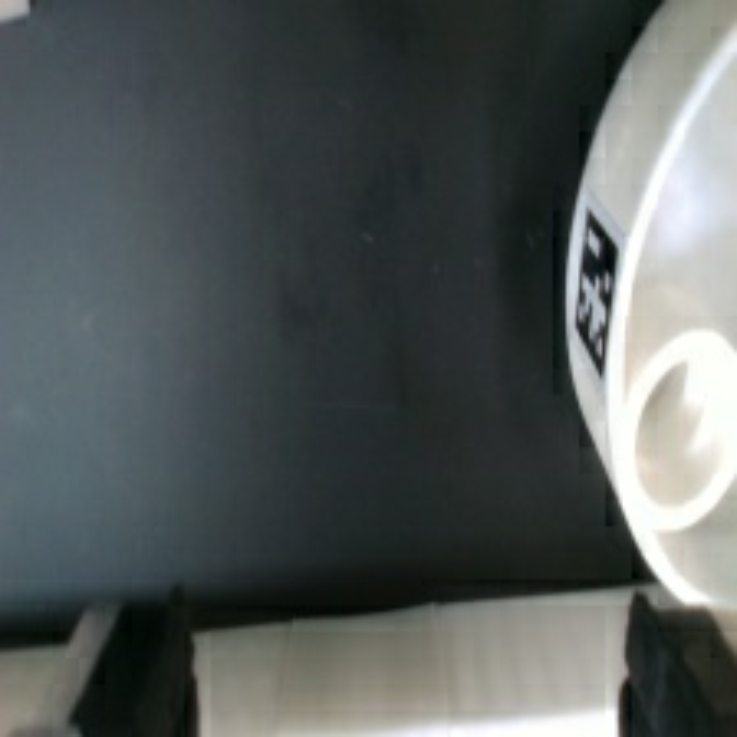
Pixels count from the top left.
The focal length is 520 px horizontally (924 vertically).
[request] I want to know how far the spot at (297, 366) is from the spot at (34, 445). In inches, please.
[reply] About 3.4in.
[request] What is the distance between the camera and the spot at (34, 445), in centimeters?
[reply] About 16.7cm.
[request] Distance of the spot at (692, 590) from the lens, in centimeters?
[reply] About 14.9cm.
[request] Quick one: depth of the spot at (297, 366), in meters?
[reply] About 0.162m.
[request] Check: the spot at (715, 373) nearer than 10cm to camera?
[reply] No.
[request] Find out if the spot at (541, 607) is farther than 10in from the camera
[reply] No.
